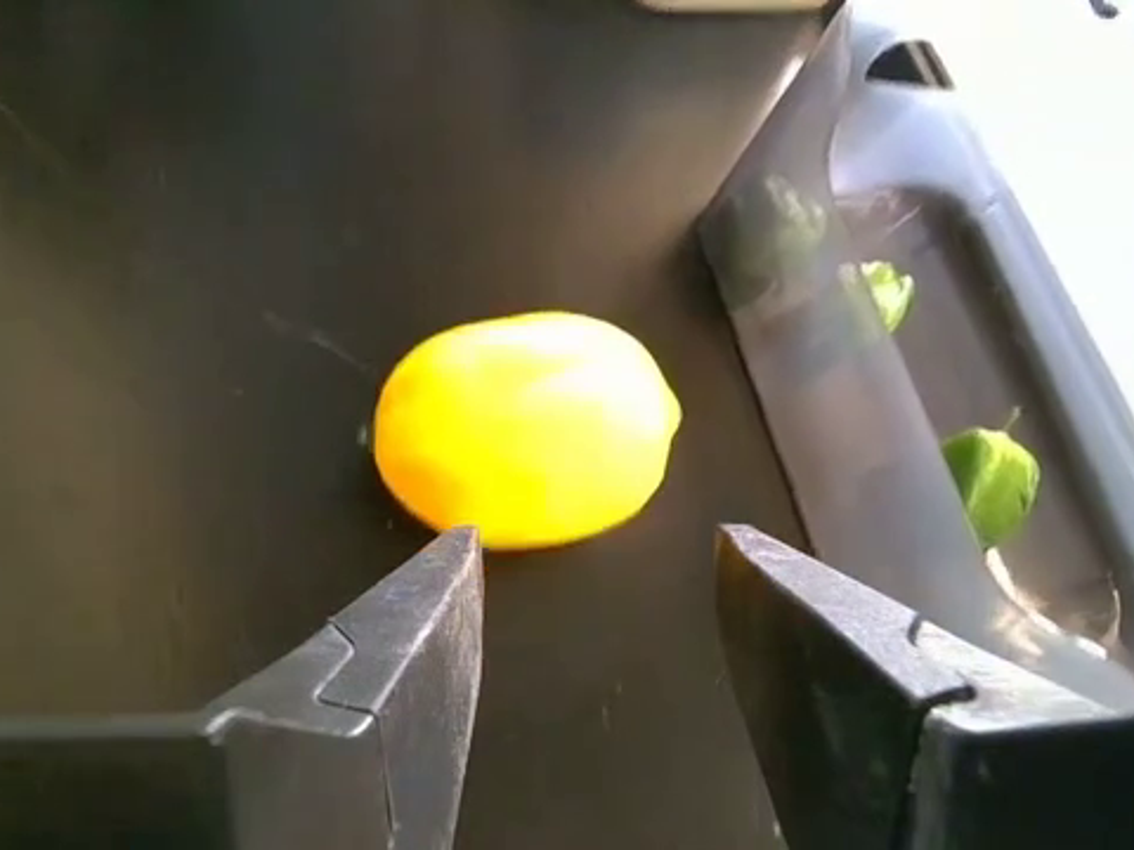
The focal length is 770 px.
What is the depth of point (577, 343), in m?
0.167
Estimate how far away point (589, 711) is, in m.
0.187
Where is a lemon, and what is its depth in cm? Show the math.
Location: (530, 404)
Opposite edges: (374, 453), (678, 409)
Size in the image = √((678 - 374)² + (453 - 409)²) = 307 px
Real size ≈ 6.8 cm
Distance from the camera = focal length × real size / size in the image = 770 × 6.8 / 307 = 17.1 cm
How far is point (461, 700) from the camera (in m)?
0.087
